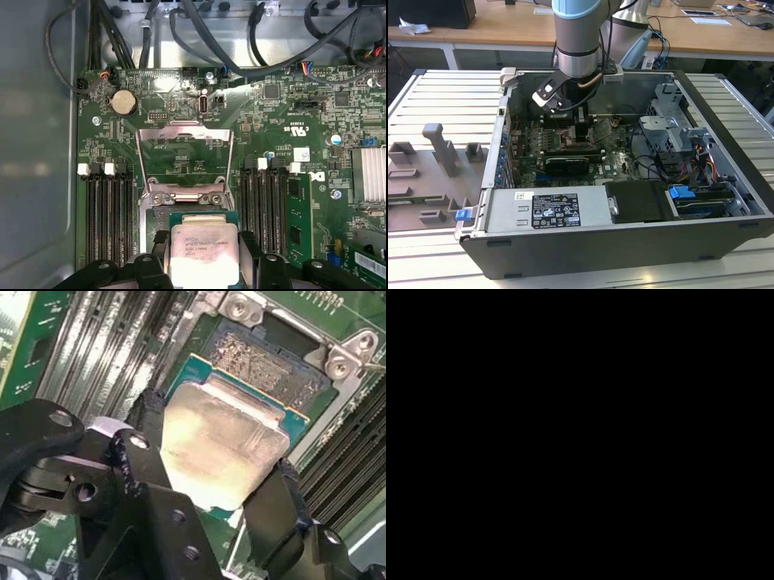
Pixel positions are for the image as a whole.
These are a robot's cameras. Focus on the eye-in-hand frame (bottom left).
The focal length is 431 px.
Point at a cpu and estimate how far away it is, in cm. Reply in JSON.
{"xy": [224, 432], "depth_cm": 13.9}
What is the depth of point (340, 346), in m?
0.162
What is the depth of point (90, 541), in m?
0.106
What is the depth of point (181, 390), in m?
0.132
